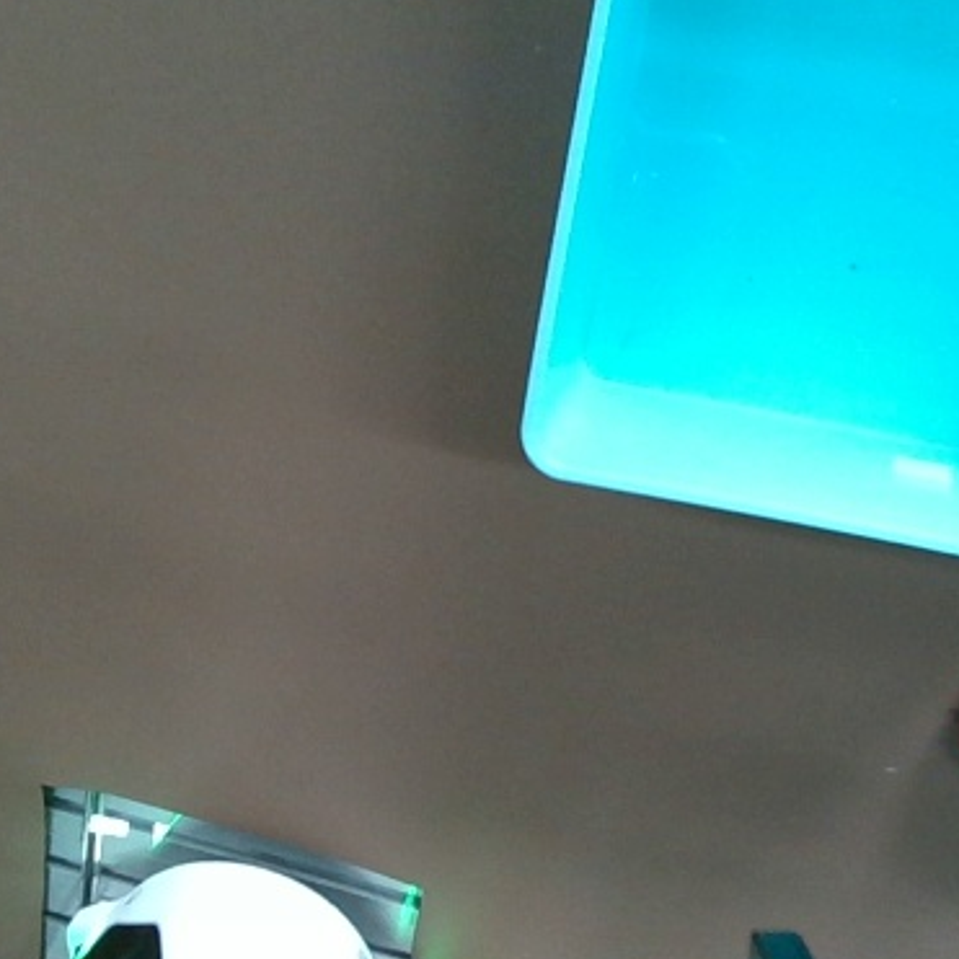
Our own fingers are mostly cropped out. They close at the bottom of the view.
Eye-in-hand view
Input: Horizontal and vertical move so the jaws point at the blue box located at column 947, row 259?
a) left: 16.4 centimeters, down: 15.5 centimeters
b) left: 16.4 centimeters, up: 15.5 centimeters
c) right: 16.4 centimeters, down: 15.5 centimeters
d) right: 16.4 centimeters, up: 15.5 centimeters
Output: d) right: 16.4 centimeters, up: 15.5 centimeters
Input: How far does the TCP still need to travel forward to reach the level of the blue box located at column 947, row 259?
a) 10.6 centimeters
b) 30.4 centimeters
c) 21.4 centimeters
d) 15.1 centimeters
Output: c) 21.4 centimeters
